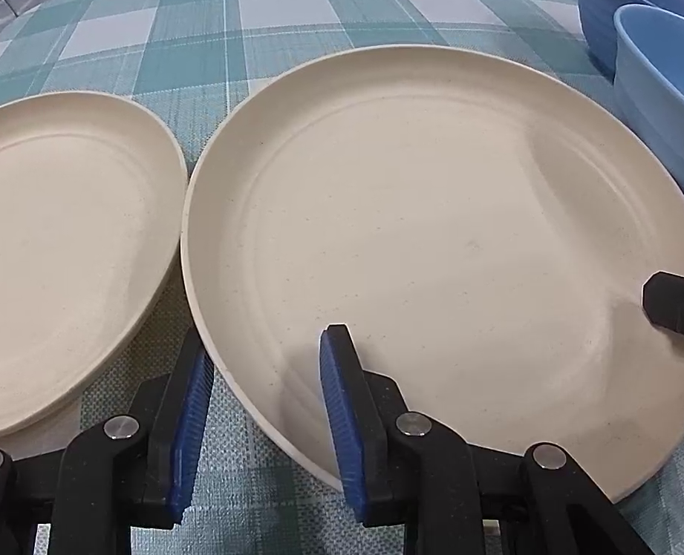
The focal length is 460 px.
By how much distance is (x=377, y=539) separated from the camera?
0.421ft

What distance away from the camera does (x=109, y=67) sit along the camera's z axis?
26.9cm

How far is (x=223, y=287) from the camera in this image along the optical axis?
13.9cm

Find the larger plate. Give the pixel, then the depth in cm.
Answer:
(446, 237), 17.5 cm

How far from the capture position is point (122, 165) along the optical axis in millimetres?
199

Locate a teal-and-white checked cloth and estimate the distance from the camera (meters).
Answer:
(246, 29), 0.302 meters

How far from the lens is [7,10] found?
840mm

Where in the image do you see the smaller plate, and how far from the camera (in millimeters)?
(8, 266), 166 millimeters

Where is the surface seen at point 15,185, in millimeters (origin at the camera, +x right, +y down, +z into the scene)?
(-171, -46, 192)

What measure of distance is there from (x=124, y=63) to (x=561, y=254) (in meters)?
0.299

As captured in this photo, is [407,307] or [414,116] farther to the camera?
[414,116]

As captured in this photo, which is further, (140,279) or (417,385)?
(140,279)

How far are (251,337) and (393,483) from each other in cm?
7.6

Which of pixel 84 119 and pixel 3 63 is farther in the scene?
pixel 3 63

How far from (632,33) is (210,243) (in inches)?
9.51

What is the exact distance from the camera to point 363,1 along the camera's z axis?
0.344m

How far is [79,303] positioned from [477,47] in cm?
31.8

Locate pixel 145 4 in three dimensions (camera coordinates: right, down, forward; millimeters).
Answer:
(-173, -250, 335)

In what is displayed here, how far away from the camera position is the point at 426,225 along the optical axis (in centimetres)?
17.7

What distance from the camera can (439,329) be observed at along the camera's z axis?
155mm
